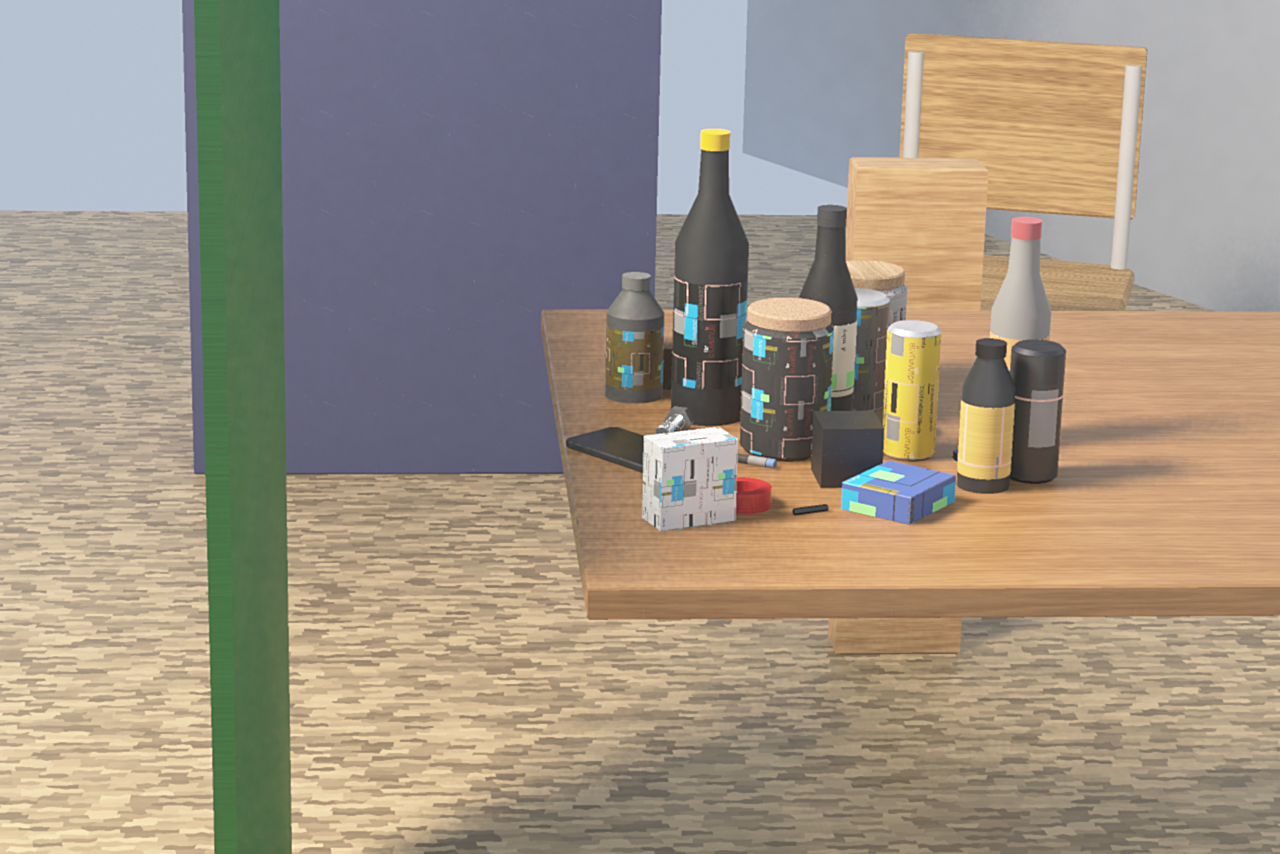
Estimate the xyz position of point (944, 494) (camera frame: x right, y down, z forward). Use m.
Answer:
(0.288, 0.064, 2.653)

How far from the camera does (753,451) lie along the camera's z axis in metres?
2.79

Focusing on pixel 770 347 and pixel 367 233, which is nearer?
pixel 770 347

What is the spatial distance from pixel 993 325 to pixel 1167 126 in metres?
3.92

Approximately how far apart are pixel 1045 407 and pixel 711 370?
14.27 inches

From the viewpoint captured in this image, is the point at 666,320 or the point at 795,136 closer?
the point at 666,320

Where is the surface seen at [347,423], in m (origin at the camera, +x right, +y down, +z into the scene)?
(-0.541, -0.006, 5.178)

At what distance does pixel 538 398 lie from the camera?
204.42 inches

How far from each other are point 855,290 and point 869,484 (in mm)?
381

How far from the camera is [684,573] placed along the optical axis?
2.47 metres

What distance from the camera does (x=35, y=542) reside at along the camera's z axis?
4812mm

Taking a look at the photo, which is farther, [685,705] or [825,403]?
[685,705]

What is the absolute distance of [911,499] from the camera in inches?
102.31

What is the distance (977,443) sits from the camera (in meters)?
2.69

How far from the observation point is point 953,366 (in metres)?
3.13

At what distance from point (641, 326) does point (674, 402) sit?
93 millimetres

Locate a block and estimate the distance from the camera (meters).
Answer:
(845, 445), 2.694 meters

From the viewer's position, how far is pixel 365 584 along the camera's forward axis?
465.0 centimetres

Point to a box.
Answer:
(898,492)
